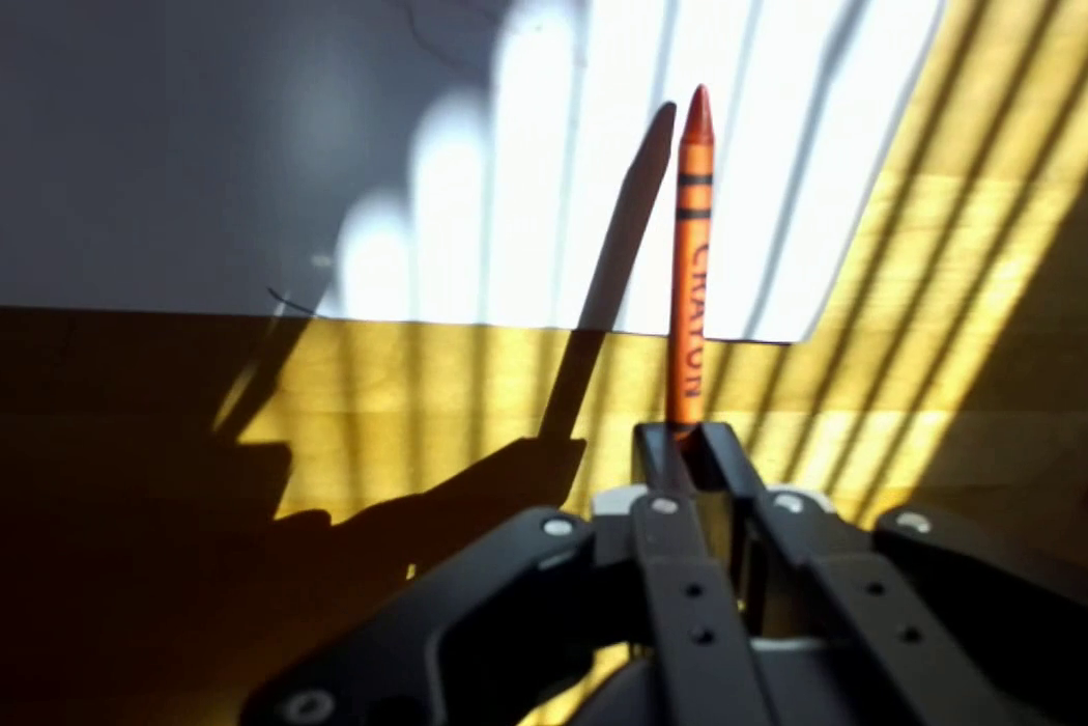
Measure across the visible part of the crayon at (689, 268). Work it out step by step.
Actual size: about 7.0 cm
Endpoints: (682, 434), (698, 86)
Apparent size = sqrt((698 - 682)^2 + (434 - 86)^2) = 348 px
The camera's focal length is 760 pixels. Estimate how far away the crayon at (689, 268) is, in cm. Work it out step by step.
Distance = focal length * actual size / apparent size = 760 * 7.0 / 348 = 15.3 cm
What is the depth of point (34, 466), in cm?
18.2
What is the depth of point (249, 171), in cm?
14.7
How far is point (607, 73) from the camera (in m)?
0.145
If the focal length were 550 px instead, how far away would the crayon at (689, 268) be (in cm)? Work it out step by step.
Distance = focal length * actual size / apparent size = 550 * 7.0 / 348 = 11.1 cm
